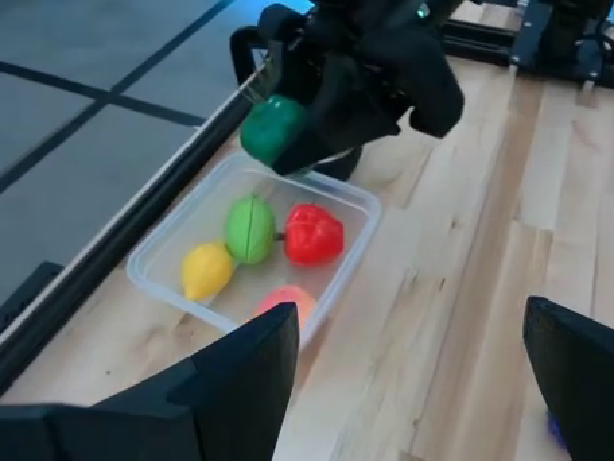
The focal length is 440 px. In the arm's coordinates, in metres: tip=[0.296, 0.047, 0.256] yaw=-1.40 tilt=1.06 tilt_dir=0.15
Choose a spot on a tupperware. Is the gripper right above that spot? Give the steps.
Tupperware: at (155, 271)
Going straight down, the gripper lands: below the image
Error right in the image ~ -0.188 m
Error up in the image ~ 0.167 m
Image right, in the arm's axes = (cos(yaw), sin(yaw)) = (cos(-1.40), sin(-1.40)) = (0.170, -0.985)
Image up, in the arm's axes = (-sin(yaw), cos(yaw)) = (0.985, 0.170)
Move = error right * image right + error up * image up = -0.188 * (0.170, -0.985) + 0.167 * (0.985, 0.170) = (0.133, 0.214) m
Goal = tip + move = (0.296, 0.047) + (0.133, 0.214) = (0.429, 0.261) m
Distance to move = sqrt(0.133**2 + 0.214**2) = 0.252 m
Lined up (within 0.02 m)? 0.252 >= 0.02, so no
